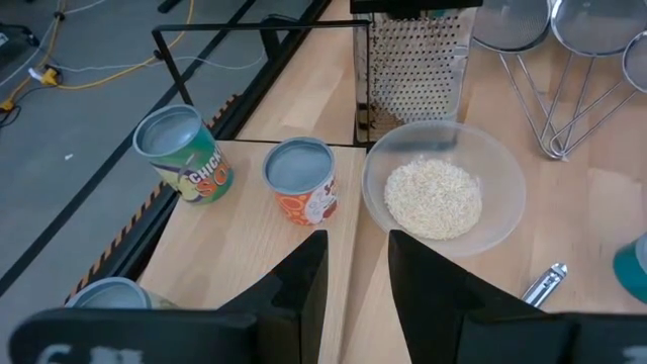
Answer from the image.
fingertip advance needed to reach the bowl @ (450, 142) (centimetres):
27.5
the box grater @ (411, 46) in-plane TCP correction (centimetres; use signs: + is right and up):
[6.9, 7.4]
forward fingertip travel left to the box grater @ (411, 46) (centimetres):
23.5
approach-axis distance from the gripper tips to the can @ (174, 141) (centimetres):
20.5
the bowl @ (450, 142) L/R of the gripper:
right
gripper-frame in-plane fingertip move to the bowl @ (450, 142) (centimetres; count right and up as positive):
[13.2, -2.6]
